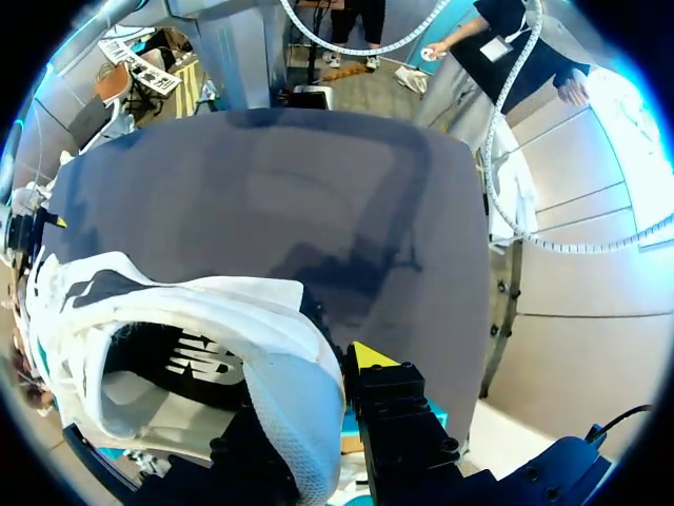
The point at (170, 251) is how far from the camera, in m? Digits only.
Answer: 0.377
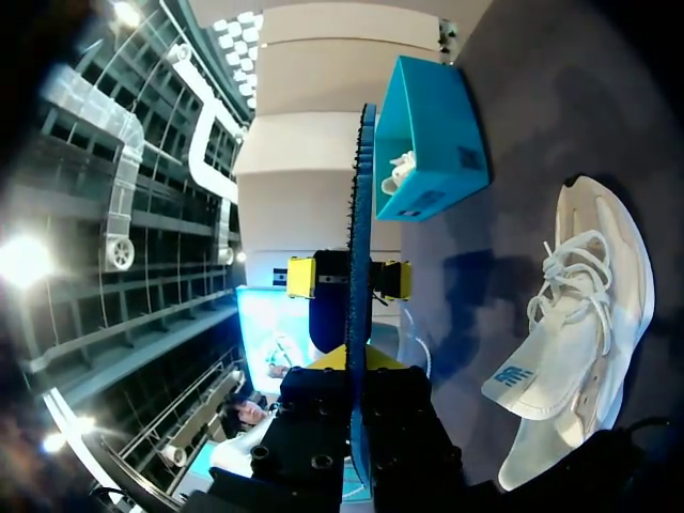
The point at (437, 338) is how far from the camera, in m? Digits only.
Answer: 0.534
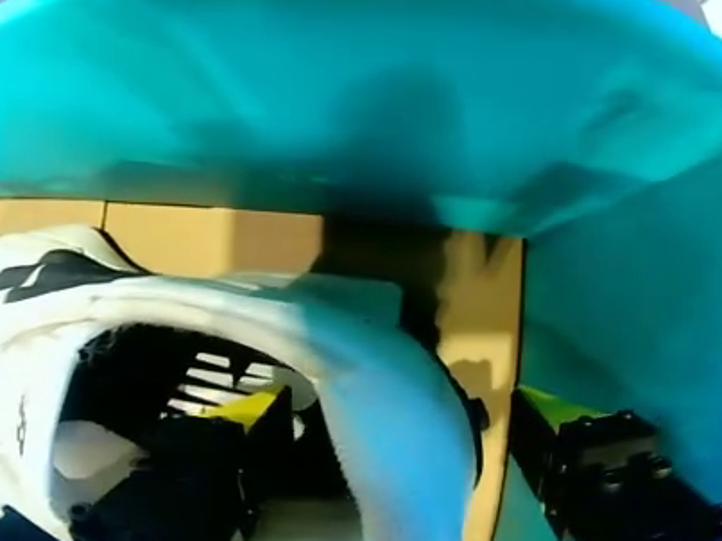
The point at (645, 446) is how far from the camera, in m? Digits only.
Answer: 0.056
